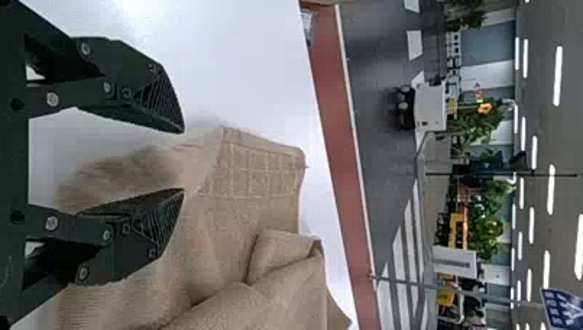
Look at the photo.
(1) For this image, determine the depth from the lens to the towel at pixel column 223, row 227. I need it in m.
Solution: Around 0.31 m.
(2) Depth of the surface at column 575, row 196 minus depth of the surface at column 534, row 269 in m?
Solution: Roughly -2.70 m.
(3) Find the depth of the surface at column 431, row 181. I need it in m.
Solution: 7.88 m or so.
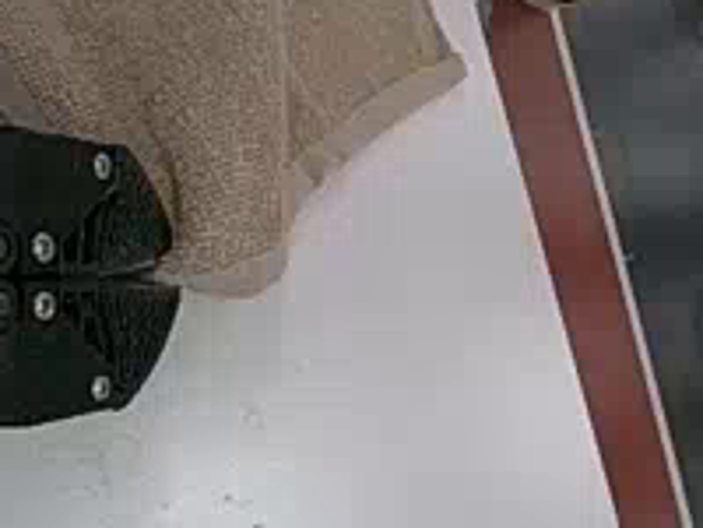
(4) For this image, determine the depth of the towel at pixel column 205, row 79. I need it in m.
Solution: Around 0.24 m.
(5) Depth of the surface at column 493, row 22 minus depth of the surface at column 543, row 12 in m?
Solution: Roughly -0.39 m.
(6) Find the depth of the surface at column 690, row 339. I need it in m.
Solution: 3.33 m or so.
